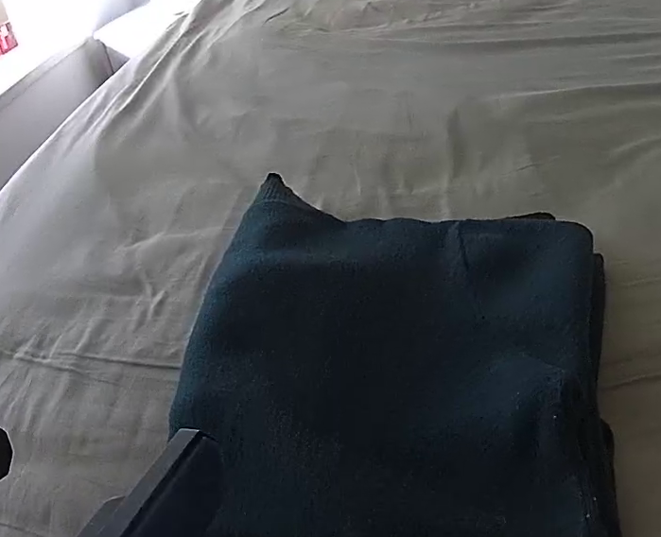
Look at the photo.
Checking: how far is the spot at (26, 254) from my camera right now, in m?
0.661 m, roughly.
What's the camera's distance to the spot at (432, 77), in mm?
Around 762 mm.
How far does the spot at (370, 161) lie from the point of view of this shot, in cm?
It's 62.9 cm away.
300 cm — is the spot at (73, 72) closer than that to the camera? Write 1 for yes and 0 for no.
1
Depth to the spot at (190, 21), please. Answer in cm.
Depth: 126.5 cm.
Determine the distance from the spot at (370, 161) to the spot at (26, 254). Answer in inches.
Looks like 17.3 in.
